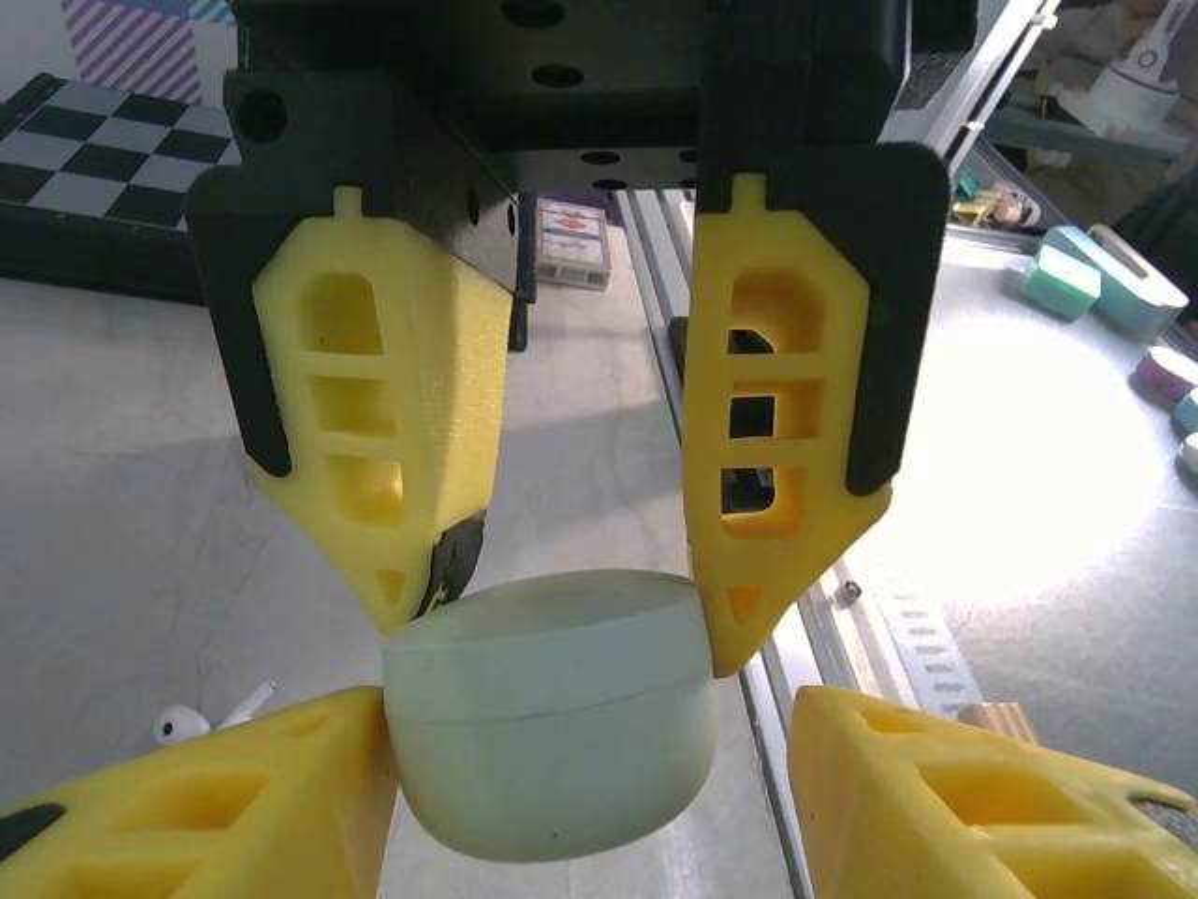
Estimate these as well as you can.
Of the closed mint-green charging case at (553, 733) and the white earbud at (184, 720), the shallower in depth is the closed mint-green charging case.
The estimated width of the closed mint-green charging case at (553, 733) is 4 centimetres.
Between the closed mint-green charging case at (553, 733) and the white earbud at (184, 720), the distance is 27 centimetres.
